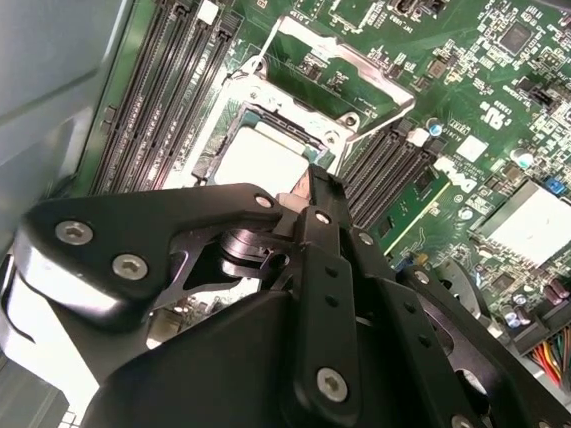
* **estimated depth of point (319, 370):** 2.6 in.
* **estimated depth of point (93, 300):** 2.7 in.
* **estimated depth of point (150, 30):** 7.3 in.
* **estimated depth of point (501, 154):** 8.5 in.
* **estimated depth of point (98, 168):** 8.9 in.
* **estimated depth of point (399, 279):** 4.9 in.
